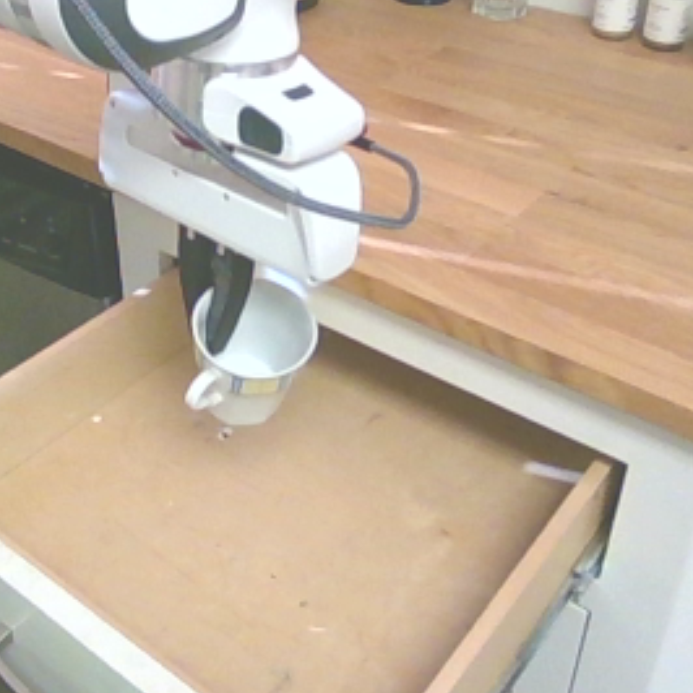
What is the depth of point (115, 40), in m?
0.49
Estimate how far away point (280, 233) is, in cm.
60.5
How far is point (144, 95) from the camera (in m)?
0.65
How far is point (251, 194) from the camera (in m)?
0.61
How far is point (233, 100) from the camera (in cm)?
57.1
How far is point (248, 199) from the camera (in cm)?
61.4
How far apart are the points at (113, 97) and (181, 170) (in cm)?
7.1
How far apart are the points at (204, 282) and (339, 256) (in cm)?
11.9
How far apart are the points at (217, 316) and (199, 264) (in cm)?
3.7
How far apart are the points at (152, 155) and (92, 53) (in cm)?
16.6
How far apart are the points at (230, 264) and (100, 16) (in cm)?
21.8
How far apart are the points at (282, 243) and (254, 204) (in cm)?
3.0
